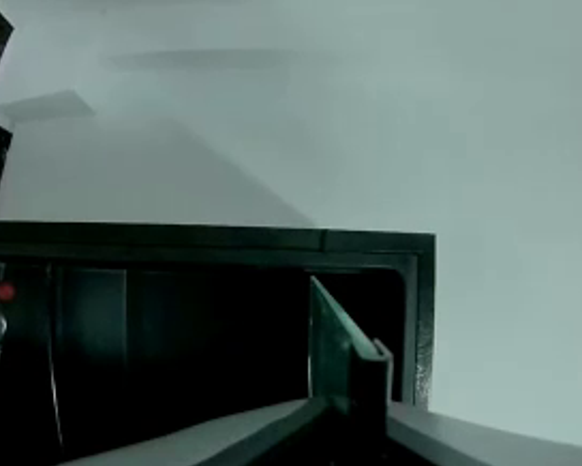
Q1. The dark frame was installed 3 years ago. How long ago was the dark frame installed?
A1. 3 years ago

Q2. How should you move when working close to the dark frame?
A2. Move slowly and keep your gripper clear of the frame's edges so that you don't knock or scrape them.

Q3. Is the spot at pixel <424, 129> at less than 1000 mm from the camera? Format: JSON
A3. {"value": true}

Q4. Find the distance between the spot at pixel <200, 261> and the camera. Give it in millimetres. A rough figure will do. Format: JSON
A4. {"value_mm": 279}

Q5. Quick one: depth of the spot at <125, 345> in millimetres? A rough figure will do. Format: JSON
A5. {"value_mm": 570}

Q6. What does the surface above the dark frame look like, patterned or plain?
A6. It is a plain pale grey surface with a few soft shadows on it.

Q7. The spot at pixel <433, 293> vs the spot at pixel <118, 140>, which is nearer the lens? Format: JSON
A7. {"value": "spot at pixel <433, 293>"}

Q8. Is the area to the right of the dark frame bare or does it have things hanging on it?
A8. It is bare, with nothing hanging on it.

